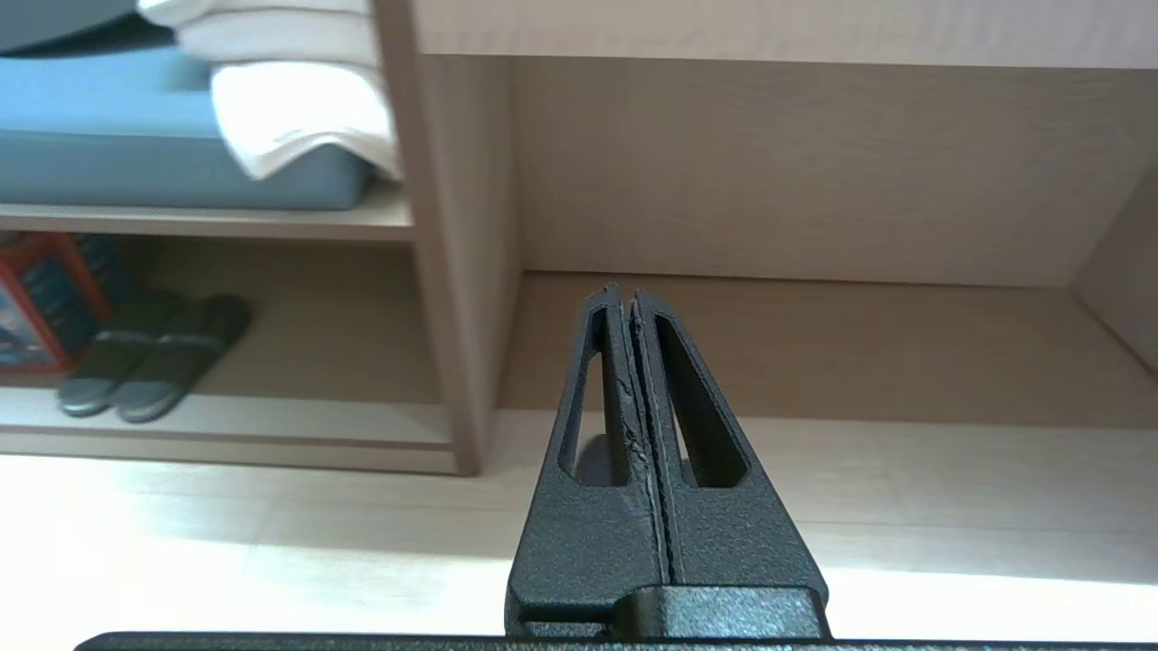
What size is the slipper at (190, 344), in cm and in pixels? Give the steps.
True size ≈ 26.1 cm
Edges: (122, 417), (235, 297)
Size in the image = √((235 − 122)² + (417 − 297)²) = 165 px
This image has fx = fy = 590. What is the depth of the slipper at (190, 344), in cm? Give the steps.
Distance = focal length × true size ÷ size in the image = 590 × 26.1 ÷ 165 = 93.3 cm
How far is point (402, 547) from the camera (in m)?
0.789
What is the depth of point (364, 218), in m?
0.619
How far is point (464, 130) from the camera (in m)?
0.666
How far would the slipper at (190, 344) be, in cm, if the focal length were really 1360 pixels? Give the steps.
Distance = focal length × true size ÷ size in the image = 1360 × 26.1 ÷ 165 = 215.1 cm
